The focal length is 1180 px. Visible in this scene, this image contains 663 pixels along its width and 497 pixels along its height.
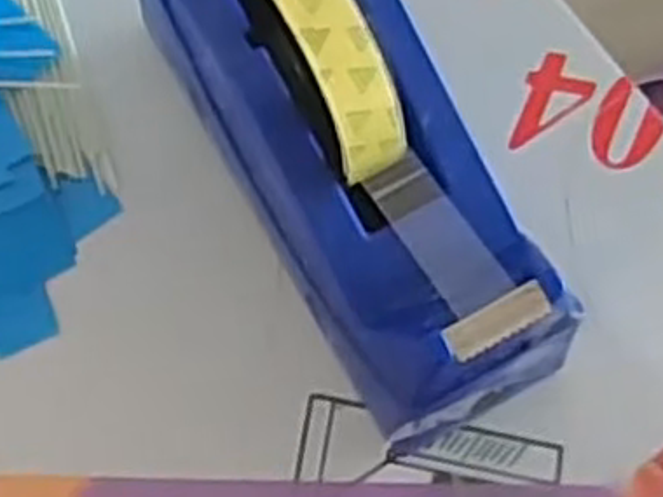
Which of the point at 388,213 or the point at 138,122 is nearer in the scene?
the point at 388,213

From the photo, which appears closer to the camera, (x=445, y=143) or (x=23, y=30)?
(x=445, y=143)

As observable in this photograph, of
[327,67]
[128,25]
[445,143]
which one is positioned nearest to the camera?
[327,67]

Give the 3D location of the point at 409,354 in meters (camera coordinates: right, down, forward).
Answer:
(0.023, 0.032, 0.360)

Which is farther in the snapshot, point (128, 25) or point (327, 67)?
point (128, 25)

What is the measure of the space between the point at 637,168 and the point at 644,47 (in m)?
0.571

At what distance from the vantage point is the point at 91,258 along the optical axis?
447 millimetres

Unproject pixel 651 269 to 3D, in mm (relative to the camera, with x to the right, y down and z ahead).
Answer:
(120, 8, 445)

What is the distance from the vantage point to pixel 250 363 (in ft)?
1.427

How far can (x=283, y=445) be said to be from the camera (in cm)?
42.5

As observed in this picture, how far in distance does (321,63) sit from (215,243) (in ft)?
0.414

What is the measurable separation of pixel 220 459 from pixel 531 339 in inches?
4.99

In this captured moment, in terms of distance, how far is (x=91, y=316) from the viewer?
0.441 m

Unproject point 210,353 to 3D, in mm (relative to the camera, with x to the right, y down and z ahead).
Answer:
(-45, 38, 436)

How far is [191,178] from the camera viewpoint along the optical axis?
0.455m

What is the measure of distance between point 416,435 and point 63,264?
148 mm

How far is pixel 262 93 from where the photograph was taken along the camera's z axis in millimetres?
371

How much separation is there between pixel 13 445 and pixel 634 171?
9.97 inches

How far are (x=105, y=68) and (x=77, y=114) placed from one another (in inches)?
0.86

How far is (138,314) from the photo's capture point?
1.450 feet

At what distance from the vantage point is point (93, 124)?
46.3 cm

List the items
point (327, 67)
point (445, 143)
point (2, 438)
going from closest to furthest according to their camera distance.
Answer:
point (327, 67) → point (445, 143) → point (2, 438)

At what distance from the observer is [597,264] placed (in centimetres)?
44.7
